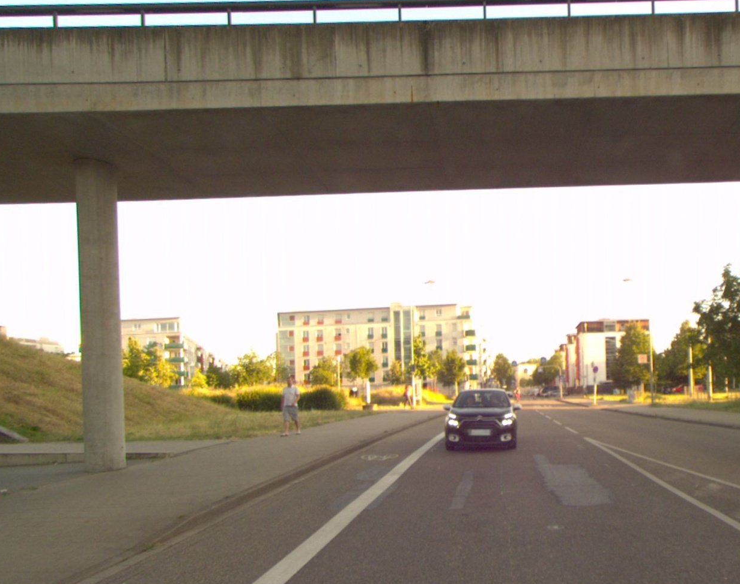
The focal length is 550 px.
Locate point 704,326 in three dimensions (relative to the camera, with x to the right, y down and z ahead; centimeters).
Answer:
(1734, 147, 2543)

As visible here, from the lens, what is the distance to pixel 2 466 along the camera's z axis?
42.8 feet

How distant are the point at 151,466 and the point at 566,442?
9985 millimetres

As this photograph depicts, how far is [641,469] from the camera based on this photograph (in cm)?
903

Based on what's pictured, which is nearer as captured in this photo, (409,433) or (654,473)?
(654,473)

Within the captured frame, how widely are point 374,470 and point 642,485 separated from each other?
205 inches

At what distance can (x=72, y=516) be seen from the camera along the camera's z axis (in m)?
7.58

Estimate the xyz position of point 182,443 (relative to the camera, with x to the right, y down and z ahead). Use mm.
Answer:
(-4972, 4262, 16381)

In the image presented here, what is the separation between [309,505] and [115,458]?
4644 millimetres

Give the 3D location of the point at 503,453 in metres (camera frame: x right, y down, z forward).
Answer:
(3.15, 3.76, 12.26)

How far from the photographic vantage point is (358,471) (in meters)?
10.6

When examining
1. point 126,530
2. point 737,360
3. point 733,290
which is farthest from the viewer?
point 737,360

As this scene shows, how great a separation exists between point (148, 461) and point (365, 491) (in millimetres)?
5764

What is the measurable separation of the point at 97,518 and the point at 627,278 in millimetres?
33821

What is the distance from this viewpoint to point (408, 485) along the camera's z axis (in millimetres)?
8974

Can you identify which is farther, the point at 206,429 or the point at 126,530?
the point at 206,429

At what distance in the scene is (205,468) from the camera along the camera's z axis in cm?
1128

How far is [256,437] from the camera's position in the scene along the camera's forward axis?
17.3 meters

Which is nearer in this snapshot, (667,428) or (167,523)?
(167,523)

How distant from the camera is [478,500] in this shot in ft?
24.2

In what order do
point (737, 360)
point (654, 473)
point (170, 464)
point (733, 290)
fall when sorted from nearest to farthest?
point (654, 473) → point (170, 464) → point (733, 290) → point (737, 360)

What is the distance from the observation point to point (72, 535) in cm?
664

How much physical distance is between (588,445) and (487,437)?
3.54 m
